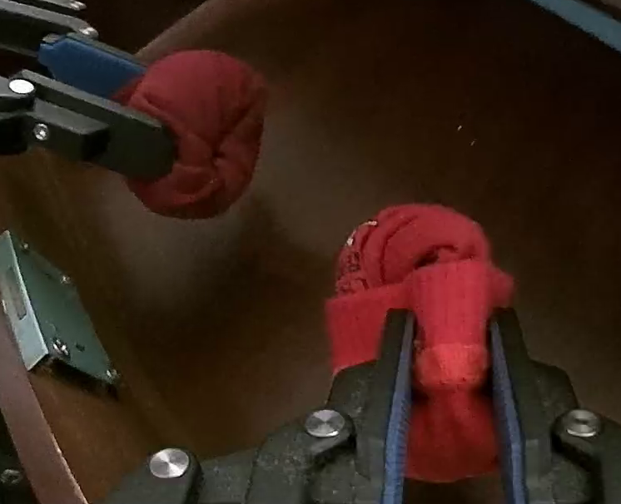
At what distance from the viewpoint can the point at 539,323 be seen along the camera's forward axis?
20.6 centimetres

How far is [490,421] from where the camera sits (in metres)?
0.101

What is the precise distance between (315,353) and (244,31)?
23.9cm

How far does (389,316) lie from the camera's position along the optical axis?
112 mm

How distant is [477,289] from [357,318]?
1.22 inches

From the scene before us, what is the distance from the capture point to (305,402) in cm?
22.1

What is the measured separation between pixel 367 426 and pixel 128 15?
0.367m

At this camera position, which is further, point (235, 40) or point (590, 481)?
point (235, 40)

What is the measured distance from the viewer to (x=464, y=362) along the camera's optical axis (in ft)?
0.331

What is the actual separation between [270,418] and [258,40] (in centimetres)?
24.8

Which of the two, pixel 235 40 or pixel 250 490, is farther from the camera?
pixel 235 40

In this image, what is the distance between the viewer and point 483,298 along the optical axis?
10.9 cm

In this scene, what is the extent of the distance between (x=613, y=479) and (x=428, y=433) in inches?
1.97

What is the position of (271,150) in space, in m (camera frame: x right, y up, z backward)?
(-0.023, 0.056, -0.288)

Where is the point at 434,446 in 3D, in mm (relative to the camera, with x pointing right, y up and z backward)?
(25, -43, -105)

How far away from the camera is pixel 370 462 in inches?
2.92

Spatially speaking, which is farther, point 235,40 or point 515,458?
point 235,40

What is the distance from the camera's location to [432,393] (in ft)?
0.337

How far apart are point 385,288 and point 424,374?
0.083 ft

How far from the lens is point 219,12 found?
0.364 metres

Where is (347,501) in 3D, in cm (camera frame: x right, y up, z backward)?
(0.3, -3.6, -6.9)
